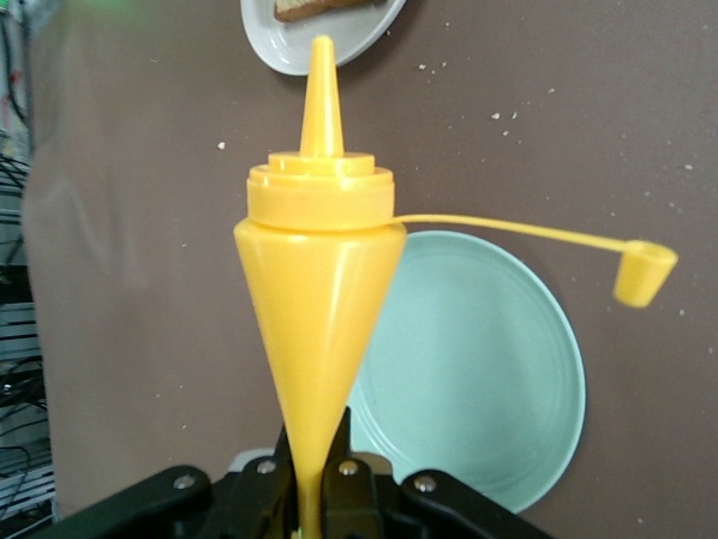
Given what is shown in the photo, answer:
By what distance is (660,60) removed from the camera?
26.9 centimetres

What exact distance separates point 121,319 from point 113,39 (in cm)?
38.6

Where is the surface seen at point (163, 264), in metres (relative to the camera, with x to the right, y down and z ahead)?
(-0.234, -0.006, 0.552)

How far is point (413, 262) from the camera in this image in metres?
0.348

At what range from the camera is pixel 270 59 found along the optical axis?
418 mm

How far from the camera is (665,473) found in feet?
0.876

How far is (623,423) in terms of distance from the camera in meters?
0.279

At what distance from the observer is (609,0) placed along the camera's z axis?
0.933 feet

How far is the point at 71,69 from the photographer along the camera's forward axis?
2.280 feet

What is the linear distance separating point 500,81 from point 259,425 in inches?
14.65

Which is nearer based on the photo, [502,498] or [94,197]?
[502,498]

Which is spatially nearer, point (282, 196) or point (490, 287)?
point (282, 196)

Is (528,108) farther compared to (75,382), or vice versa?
(75,382)

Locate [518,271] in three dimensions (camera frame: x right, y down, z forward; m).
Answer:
(0.100, 0.002, 0.294)

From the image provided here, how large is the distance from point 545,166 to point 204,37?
0.408 meters

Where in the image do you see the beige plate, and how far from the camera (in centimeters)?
(276, 41), 43.2 centimeters

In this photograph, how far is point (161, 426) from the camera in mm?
554

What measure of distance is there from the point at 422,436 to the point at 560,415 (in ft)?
0.339
